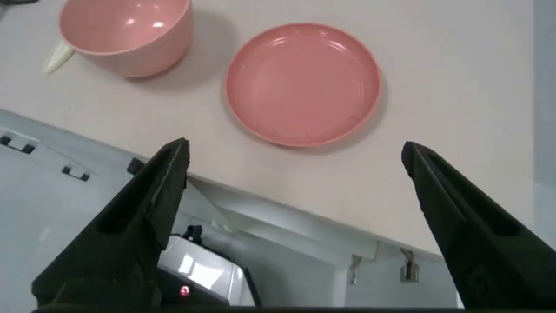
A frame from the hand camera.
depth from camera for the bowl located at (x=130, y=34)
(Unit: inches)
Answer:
14.9 inches
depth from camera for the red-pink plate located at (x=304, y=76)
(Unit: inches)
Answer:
14.3 inches
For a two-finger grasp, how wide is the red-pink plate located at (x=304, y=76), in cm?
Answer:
18.1 centimeters
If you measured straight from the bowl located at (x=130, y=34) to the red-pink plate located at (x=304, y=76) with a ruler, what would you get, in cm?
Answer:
24.0 centimeters
